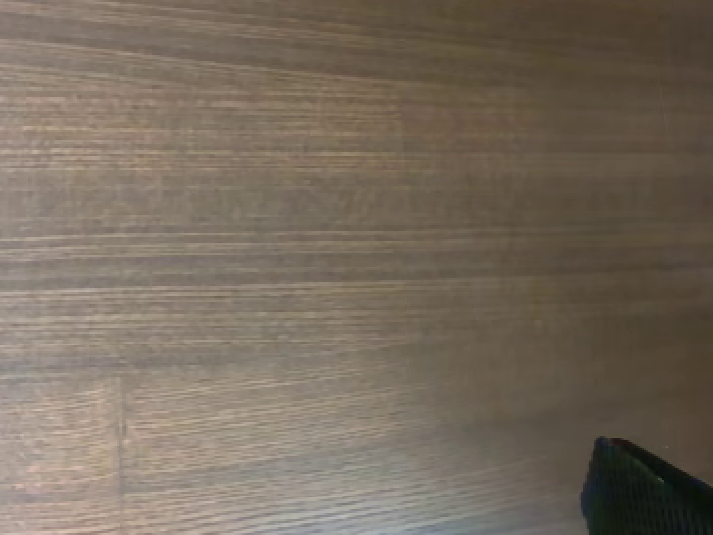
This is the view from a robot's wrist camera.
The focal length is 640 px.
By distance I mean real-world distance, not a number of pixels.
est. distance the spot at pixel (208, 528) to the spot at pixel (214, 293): 0.12 m
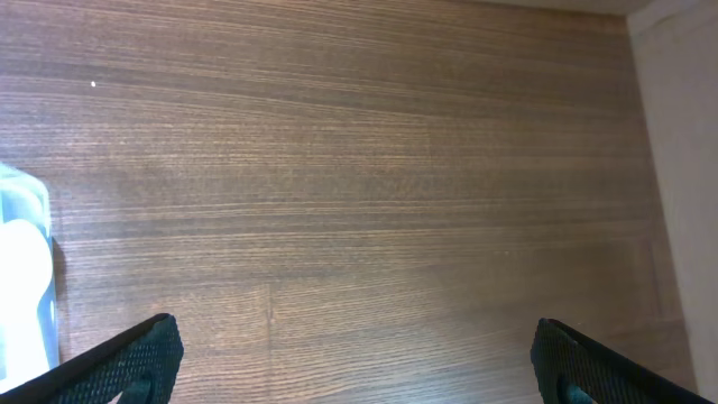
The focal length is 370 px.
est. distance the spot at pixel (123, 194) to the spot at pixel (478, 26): 0.40 m
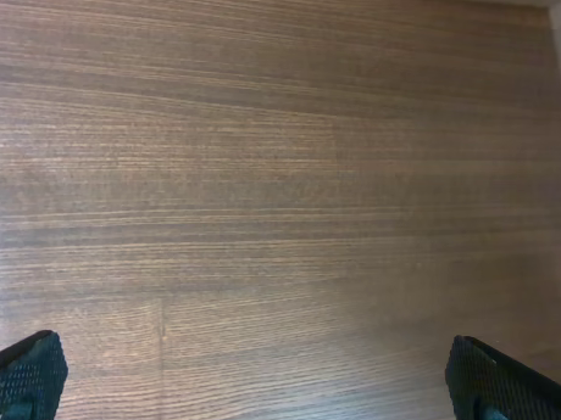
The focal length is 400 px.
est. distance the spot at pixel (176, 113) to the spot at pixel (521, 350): 0.41 m
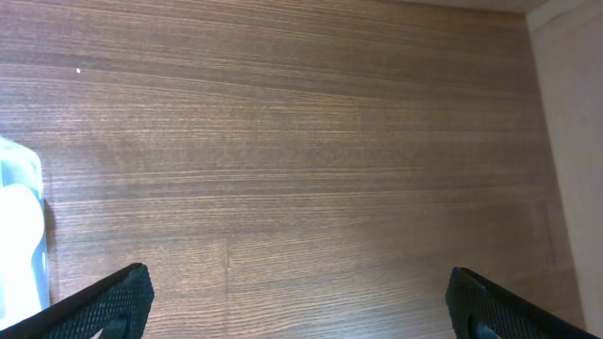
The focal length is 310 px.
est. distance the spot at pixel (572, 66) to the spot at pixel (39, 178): 0.66 m
